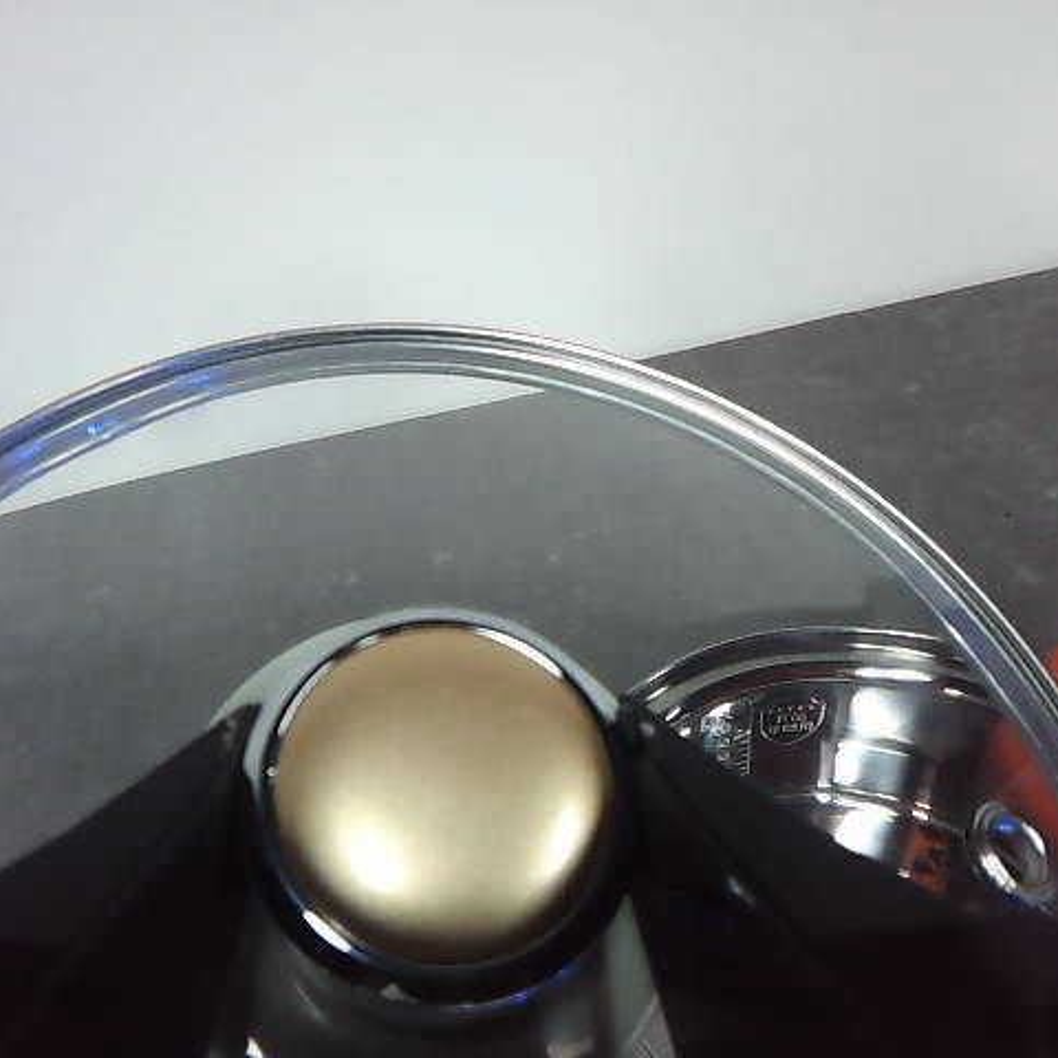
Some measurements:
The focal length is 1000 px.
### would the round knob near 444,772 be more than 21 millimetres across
Yes

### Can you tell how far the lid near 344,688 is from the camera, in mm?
107

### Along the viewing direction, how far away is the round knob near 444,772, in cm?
10.1

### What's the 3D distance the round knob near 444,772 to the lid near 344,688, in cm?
1.4

